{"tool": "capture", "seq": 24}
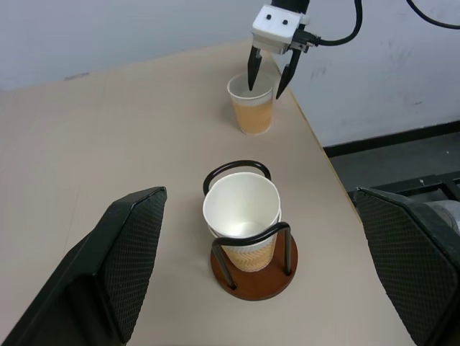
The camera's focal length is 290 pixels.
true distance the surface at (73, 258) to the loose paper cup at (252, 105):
15 in
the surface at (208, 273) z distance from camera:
13 in
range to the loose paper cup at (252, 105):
17 in
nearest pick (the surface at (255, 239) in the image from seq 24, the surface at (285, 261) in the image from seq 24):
the surface at (255, 239) in the image from seq 24
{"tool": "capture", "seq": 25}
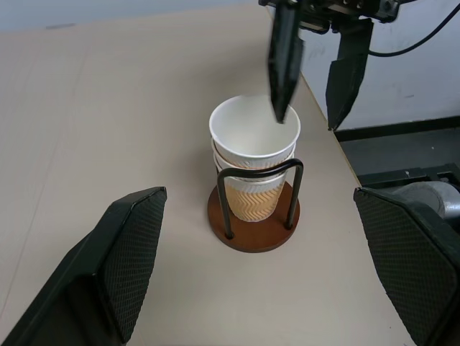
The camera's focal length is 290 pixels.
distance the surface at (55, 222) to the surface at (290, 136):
11 in
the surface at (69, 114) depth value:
17 in
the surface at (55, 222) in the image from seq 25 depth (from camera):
13 in
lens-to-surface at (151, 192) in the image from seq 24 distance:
4 in
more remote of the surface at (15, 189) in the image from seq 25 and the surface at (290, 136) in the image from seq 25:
the surface at (15, 189) in the image from seq 25
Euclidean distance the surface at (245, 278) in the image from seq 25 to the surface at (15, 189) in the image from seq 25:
12 in
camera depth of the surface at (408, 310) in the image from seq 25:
3 in
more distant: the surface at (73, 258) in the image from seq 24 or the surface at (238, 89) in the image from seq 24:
the surface at (238, 89) in the image from seq 24
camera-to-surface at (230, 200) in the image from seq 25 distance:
11 in
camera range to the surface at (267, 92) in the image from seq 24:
16 in
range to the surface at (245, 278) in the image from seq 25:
11 in
